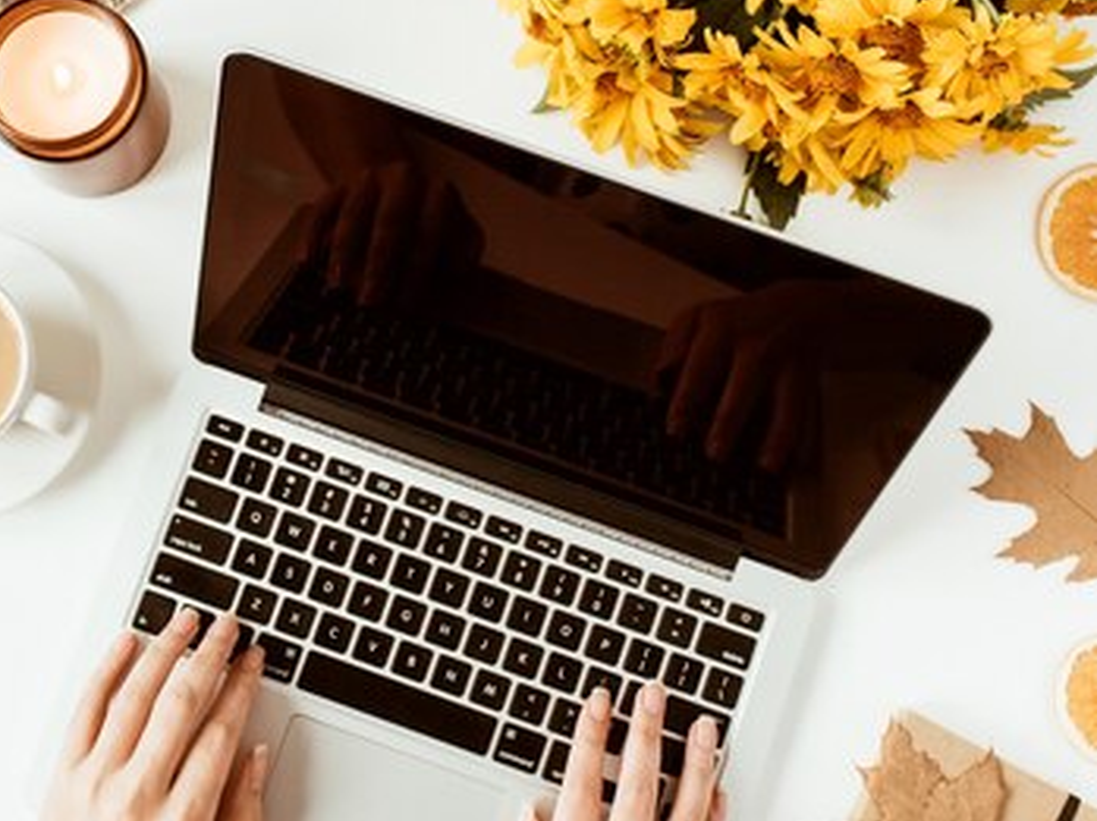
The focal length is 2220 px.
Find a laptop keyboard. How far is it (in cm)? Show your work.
Location: (435, 605)
Edges: (171, 523), (737, 693)
Size in the image = sqrt((737 - 171)^2 + (693 - 523)^2) = 591 px
Real size: about 27.0 cm
Distance from the camera = focal length * real size / size in the image = 2220 * 27.0 / 591 = 101.4 cm
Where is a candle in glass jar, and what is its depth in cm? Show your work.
Location: (73, 92)
Edges: (7, 7), (139, 177)
Size in the image = sqrt((139 - 7)^2 + (177 - 7)^2) = 215 px
Real size: about 9.6 cm
Distance from the camera = focal length * real size / size in the image = 2220 * 9.6 / 215 = 99.1 cm
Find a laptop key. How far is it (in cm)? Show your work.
Location: (400, 703)
Edges: (303, 668), (491, 737)
Size in the image = sqrt((491 - 303)^2 + (737 - 668)^2) = 200 px
Real size: about 9.2 cm
Distance from the camera = focal length * real size / size in the image = 2220 * 9.2 / 200 = 102.1 cm
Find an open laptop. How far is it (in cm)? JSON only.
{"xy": [498, 476], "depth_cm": 101.4}
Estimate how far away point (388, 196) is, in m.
0.94
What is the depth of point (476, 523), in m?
1.02
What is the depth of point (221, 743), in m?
1.00
